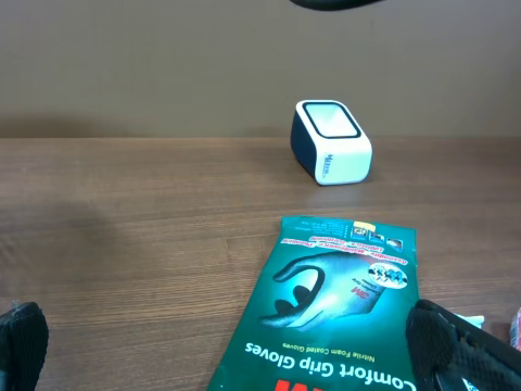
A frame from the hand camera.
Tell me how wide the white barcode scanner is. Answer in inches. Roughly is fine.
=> about 4 inches
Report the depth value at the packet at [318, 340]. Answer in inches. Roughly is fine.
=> about 10 inches
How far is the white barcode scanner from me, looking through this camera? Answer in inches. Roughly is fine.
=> about 19 inches
